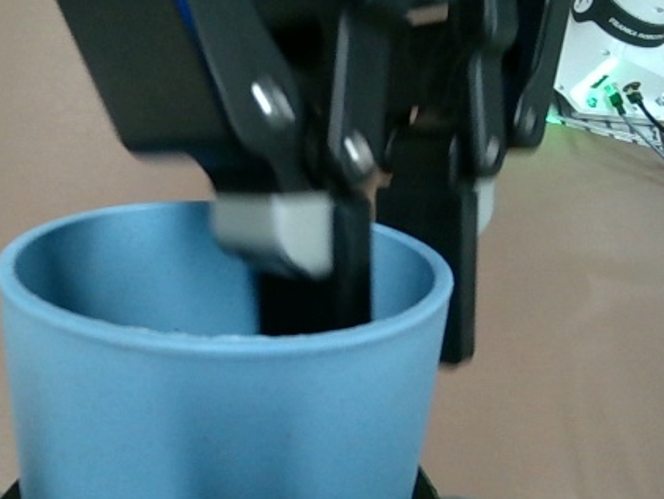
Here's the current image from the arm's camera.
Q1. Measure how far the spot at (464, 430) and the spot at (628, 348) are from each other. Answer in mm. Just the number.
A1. 242

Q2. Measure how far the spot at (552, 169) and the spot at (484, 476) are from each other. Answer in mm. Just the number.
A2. 413

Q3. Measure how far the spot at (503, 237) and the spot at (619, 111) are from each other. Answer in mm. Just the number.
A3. 312

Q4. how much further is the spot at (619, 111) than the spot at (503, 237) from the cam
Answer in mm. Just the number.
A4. 151

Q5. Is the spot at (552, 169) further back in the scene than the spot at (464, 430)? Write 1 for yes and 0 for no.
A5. 1

